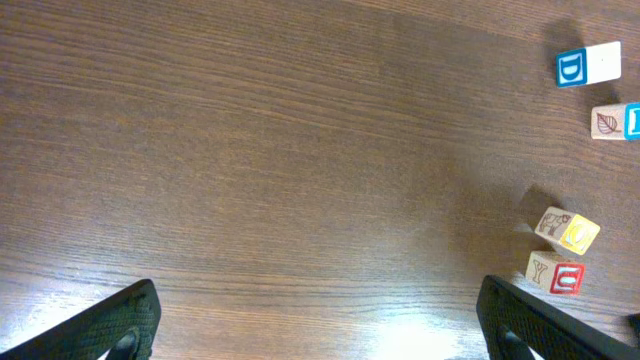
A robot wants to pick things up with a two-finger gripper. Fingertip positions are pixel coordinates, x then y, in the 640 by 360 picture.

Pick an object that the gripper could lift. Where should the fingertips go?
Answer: [[535, 65], [614, 82]]

